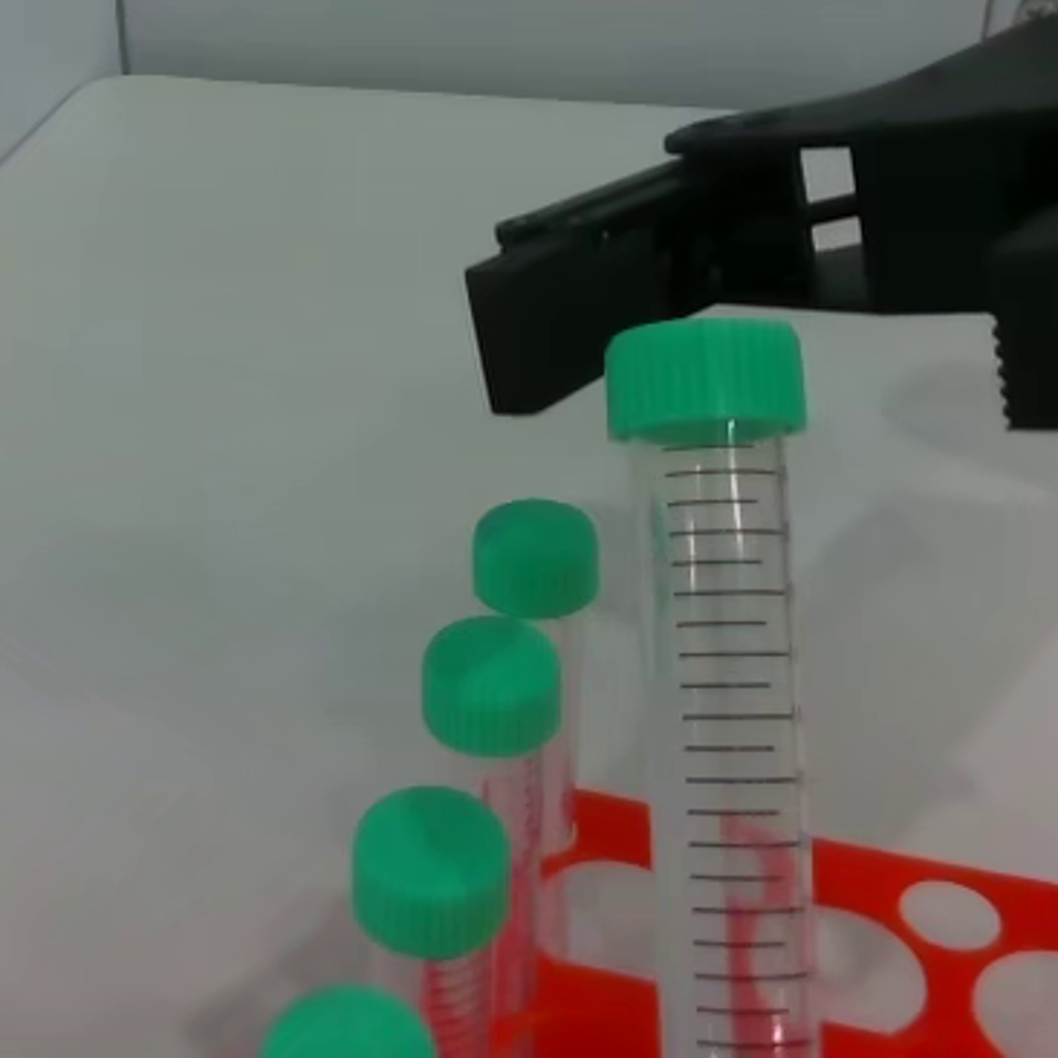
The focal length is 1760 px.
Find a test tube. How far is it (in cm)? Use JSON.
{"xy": [432, 857], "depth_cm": 23.0}
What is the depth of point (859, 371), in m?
0.573
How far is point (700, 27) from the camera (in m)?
0.766
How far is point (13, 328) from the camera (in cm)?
60.7
